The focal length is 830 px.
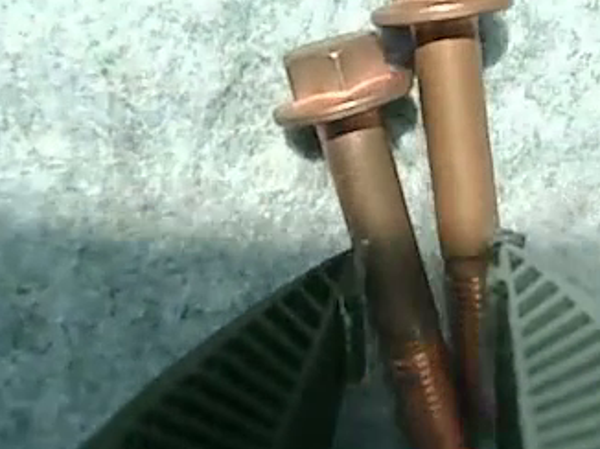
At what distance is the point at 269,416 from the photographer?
99 millimetres

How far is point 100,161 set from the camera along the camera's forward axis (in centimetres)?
12.4

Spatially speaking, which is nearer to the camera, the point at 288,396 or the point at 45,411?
the point at 288,396

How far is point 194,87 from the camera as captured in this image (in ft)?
0.406

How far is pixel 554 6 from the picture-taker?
12.7 centimetres

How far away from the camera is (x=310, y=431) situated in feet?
0.345

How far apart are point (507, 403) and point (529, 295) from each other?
16 millimetres

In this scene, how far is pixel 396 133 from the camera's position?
5.00 inches

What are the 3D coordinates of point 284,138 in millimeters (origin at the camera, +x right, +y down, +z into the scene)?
(-2, -13, 126)

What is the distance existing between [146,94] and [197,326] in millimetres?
35

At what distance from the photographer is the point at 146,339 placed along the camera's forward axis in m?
0.129

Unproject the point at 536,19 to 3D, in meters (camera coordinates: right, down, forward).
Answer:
(0.037, -0.032, 0.127)

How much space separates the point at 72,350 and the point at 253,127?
0.042 metres

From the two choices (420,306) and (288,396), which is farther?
(420,306)

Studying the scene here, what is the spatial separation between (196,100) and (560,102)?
0.188 ft

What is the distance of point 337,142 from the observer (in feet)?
0.385

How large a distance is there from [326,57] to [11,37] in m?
0.045

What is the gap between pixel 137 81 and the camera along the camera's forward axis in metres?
0.123

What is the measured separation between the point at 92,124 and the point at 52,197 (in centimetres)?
1.2

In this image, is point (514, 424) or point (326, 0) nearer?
point (514, 424)

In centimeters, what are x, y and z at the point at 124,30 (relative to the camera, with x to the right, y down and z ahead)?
(-2.5, -2.8, 12.2)
